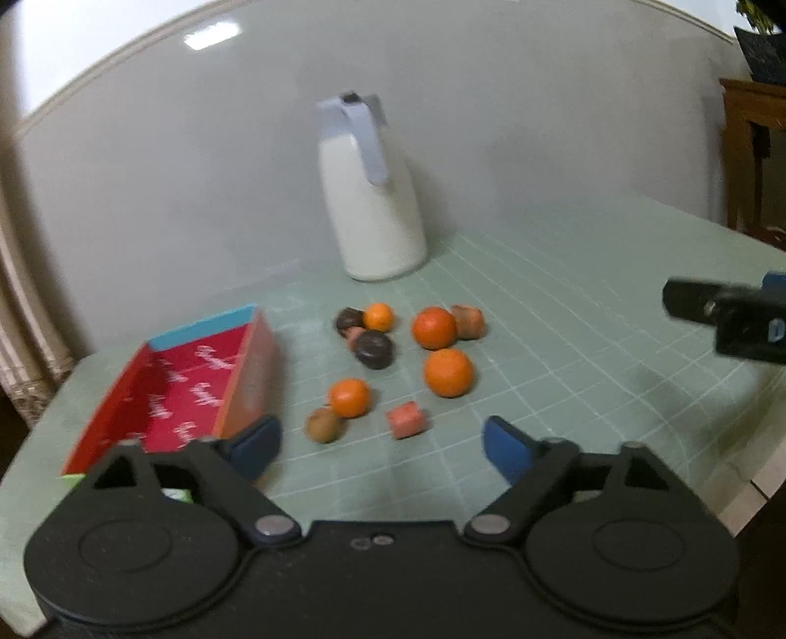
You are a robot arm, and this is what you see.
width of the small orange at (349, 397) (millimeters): 34
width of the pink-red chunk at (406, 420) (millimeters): 25
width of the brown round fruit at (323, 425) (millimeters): 26
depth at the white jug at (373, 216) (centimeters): 45.9
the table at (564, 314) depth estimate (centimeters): 33.4
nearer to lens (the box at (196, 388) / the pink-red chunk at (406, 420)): pink-red chunk
